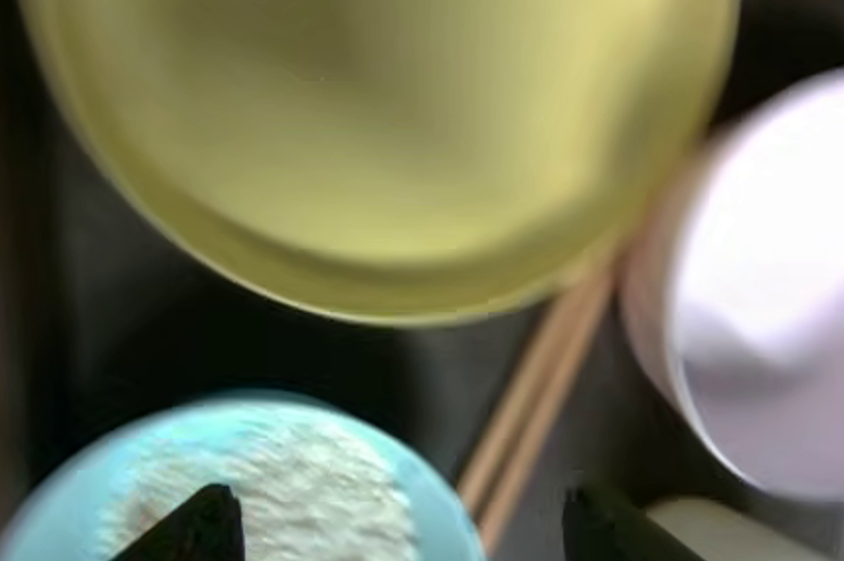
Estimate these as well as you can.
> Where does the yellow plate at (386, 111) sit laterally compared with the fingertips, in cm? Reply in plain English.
Looks like 0.3 cm left.
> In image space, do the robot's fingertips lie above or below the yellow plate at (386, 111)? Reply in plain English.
In the image, the robot's fingertips are below the yellow plate at (386, 111).
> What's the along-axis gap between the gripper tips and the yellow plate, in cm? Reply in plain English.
Around 12.1 cm forward.
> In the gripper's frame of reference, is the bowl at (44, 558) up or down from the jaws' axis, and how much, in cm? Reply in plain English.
Go 6.2 cm down.
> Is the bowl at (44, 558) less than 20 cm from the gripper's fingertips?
yes
